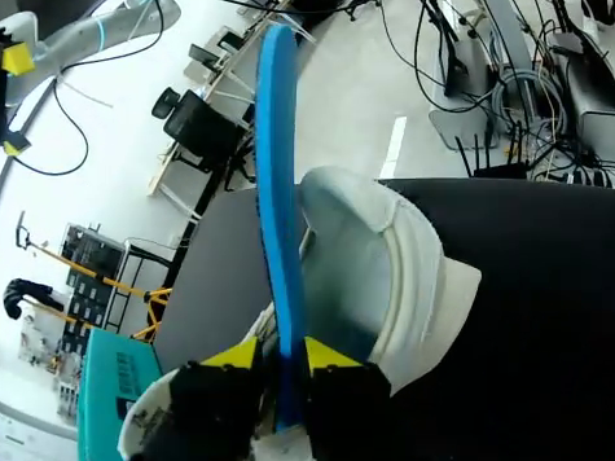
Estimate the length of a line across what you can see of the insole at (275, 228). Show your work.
Physical span ≈ 1.3 cm
Edges: (260, 229), (296, 227)
Span in pixels = √((296 − 260)² + (229 − 227)²) = 36 px
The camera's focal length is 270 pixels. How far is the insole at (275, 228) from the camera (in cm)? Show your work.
Depth = focal length × physical span ÷ span in pixels = 270 × 1.3 ÷ 36 = 9.8 cm
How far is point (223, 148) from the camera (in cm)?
226.8
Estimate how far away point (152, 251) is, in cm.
284.0
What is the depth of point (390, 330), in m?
0.10
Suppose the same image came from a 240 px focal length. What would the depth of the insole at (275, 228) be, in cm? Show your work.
Depth = focal length × physical span ÷ span in pixels = 240 × 1.3 ÷ 36 = 8.7 cm
